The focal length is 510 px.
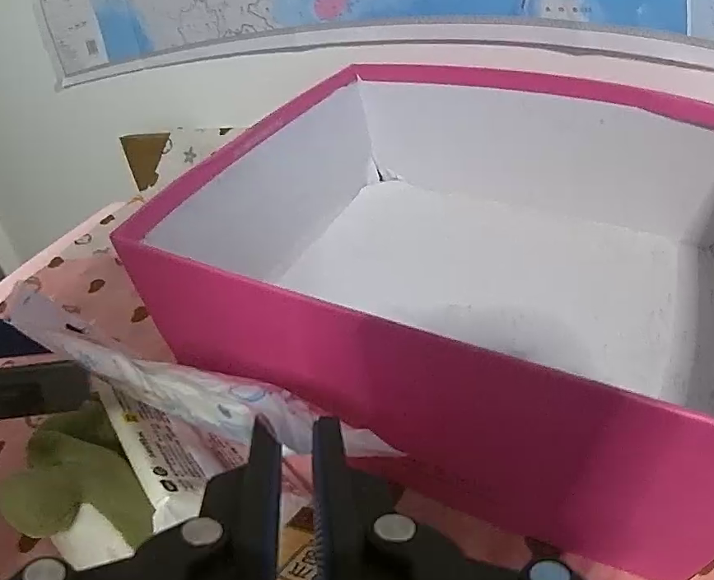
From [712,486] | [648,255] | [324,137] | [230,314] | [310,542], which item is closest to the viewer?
[712,486]

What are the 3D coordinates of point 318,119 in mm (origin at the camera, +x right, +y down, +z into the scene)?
(-26, -121, 347)

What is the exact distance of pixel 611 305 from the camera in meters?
0.280

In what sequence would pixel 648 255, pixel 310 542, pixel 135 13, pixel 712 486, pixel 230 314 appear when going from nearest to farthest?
pixel 712 486 → pixel 310 542 → pixel 230 314 → pixel 648 255 → pixel 135 13

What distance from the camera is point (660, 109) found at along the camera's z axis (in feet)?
0.854

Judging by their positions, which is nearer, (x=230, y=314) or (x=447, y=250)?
(x=230, y=314)

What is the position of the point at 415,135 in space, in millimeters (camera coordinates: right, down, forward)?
(46, -117, 375)

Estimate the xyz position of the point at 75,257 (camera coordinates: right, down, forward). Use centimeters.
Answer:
(-27.5, -3.4, 44.4)

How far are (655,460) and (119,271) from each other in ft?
1.389

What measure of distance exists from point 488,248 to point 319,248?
123 mm

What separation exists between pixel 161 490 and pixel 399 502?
0.105 m

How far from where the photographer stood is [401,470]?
20.7cm

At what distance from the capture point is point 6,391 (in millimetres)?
139

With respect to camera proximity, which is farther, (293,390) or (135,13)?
(135,13)

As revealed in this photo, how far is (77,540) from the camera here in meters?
0.151

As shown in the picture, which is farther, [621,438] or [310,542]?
[310,542]

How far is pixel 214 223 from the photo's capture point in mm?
285

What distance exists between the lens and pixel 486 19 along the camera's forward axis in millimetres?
322

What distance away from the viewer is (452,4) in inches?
12.87

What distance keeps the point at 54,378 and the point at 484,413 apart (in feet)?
0.473

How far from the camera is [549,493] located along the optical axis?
0.509ft

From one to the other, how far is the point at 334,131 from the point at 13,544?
347 millimetres

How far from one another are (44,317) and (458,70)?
0.973 feet
